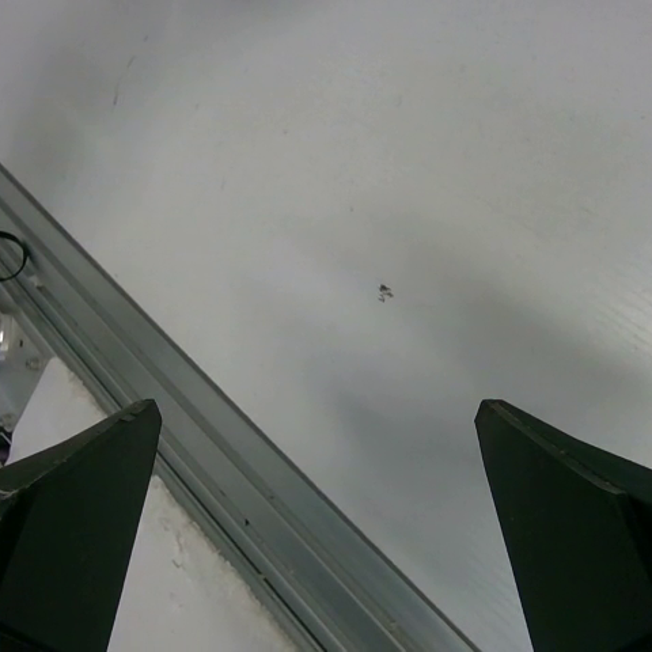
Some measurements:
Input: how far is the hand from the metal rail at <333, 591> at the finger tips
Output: 19.5 centimeters.
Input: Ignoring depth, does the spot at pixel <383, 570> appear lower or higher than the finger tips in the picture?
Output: Lower.
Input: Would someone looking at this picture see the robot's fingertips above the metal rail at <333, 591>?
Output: Yes.
